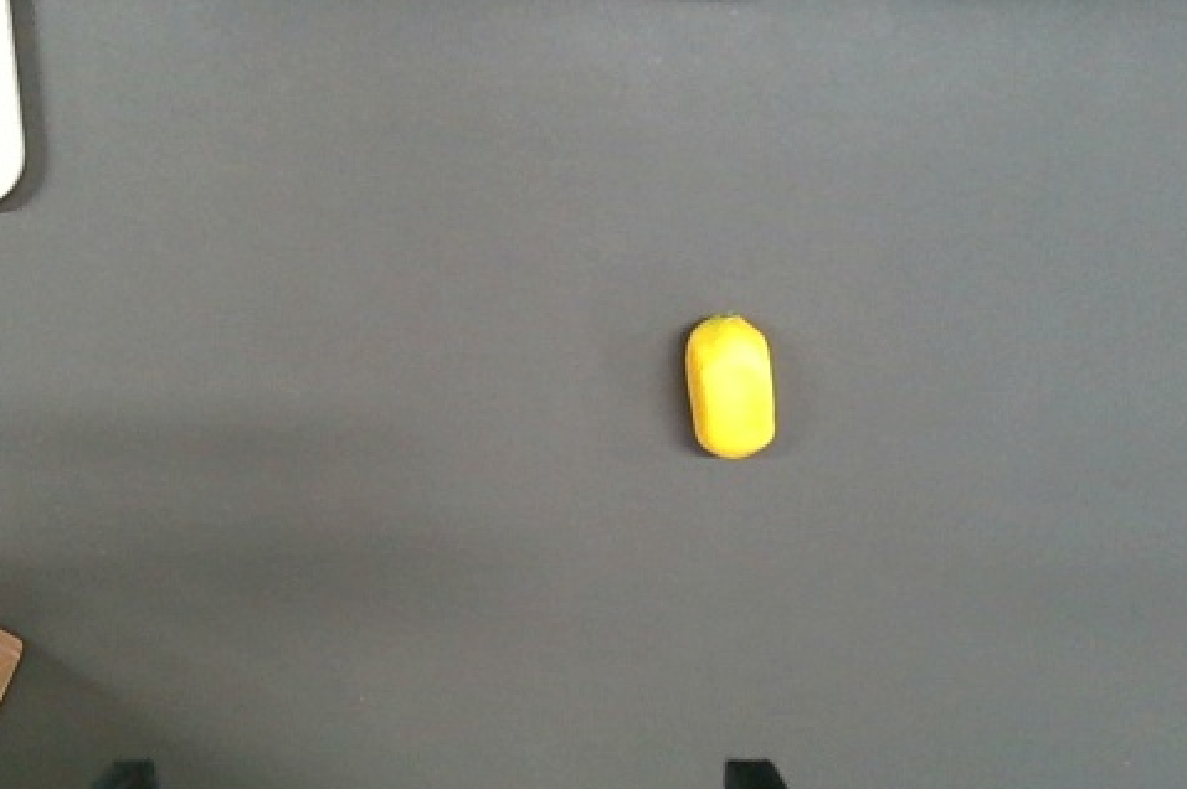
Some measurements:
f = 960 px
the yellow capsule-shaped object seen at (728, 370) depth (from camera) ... 51.9 cm
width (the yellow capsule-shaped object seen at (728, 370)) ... 4.2 cm
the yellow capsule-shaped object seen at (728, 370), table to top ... 3.9 cm
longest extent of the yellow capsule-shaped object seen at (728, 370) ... 8.0 cm
